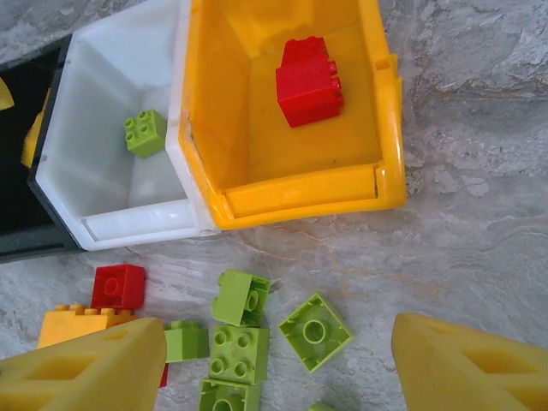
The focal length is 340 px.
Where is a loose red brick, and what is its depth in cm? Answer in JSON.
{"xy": [118, 285], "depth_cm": 25.0}
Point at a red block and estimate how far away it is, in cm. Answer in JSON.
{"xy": [308, 81], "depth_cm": 23.1}
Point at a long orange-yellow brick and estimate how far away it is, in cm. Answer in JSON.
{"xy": [81, 324], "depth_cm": 23.8}
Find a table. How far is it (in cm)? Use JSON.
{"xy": [479, 214], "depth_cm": 19.7}
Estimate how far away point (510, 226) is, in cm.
19.0
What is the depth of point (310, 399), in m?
0.198
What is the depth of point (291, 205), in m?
0.204
